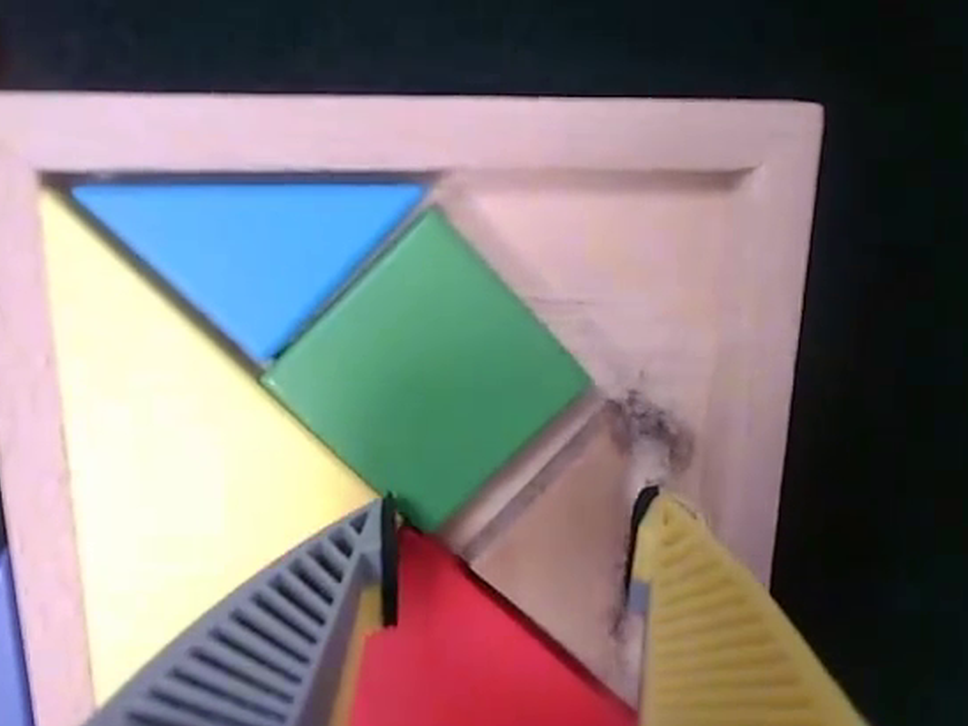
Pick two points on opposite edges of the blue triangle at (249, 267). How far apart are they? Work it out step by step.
True size ≈ 2.5 cm
Edges: (249, 181), (249, 355)
Size in the image = 355 − 181 = 174 px
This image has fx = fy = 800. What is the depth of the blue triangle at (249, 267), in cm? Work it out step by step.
Depth = focal length × true size / size in the image = 800 × 2.5 / 174 = 11.5 cm
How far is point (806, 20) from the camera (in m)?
0.119
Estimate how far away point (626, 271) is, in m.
0.124
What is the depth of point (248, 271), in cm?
11.4
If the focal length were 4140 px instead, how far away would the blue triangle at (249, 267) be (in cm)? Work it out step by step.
Depth = focal length × true size / size in the image = 4140 × 2.5 / 174 = 59.5 cm
